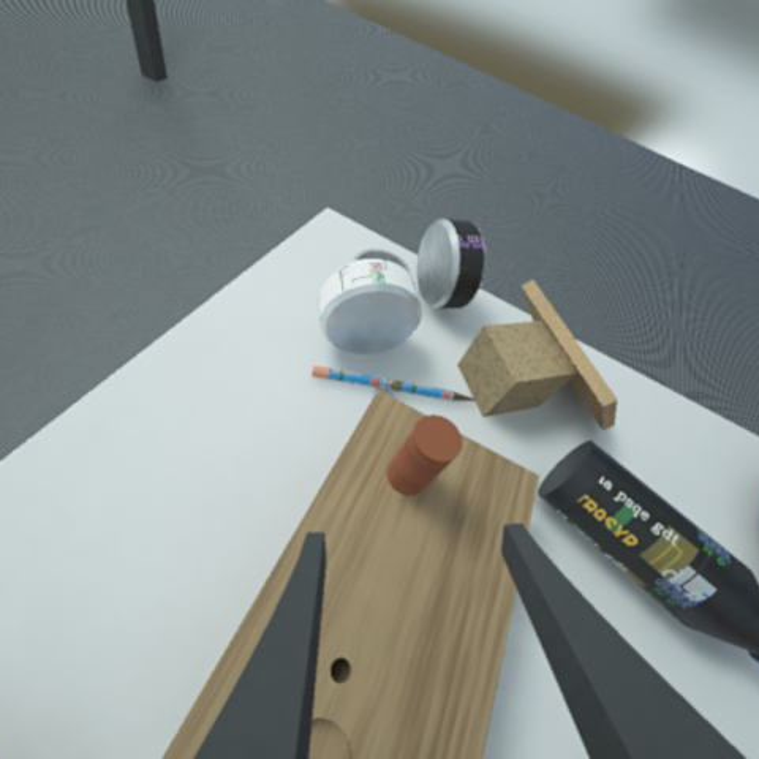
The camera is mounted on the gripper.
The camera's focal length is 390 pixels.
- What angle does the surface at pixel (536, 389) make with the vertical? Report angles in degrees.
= 0
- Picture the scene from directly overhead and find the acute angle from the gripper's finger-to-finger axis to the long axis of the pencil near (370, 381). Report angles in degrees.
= 6
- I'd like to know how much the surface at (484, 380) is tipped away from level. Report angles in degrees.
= 90
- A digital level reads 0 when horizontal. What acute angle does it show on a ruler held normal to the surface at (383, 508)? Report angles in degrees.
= 90
